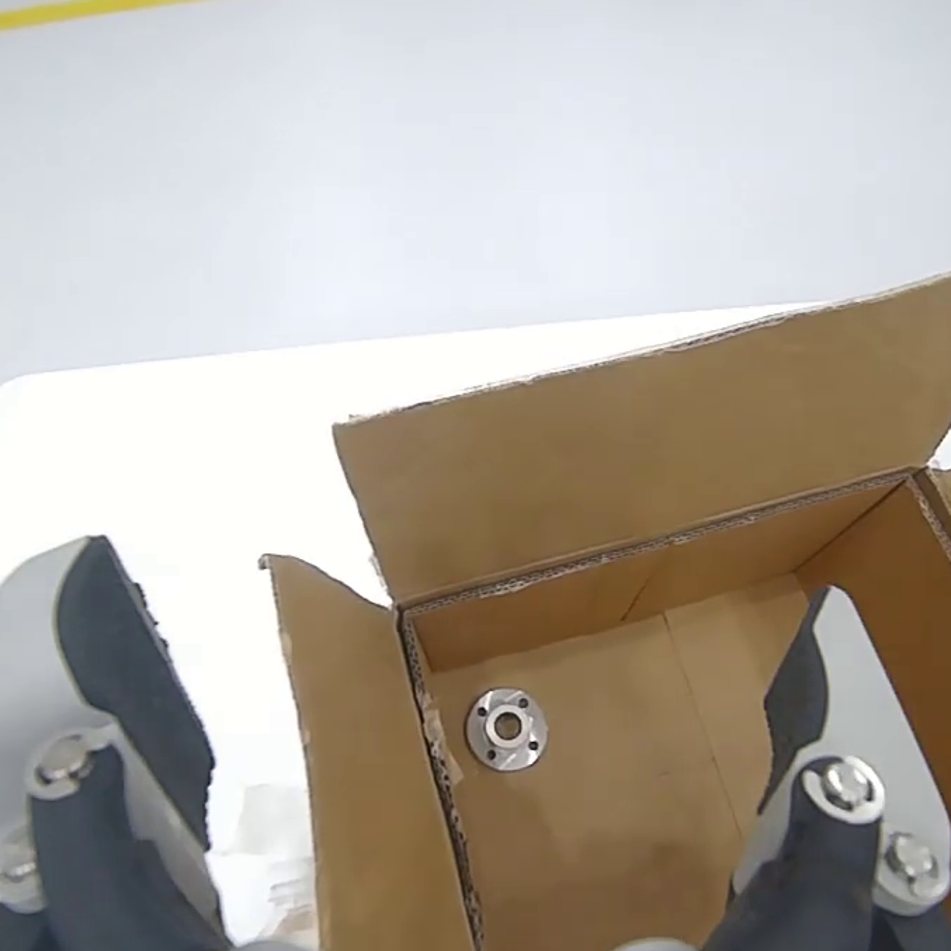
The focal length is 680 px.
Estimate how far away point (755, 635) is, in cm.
49.4
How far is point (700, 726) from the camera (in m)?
0.473
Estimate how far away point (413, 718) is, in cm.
30.8
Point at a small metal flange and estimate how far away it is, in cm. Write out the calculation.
Location: (503, 728)
Opposite edges: (465, 730), (547, 730)
Span in pixels = 547 - 465 = 82 px
Real span ≈ 5.7 cm
Distance from the camera = focal length · real span / span in pixels = 680 · 5.7 / 82 = 47.3 cm
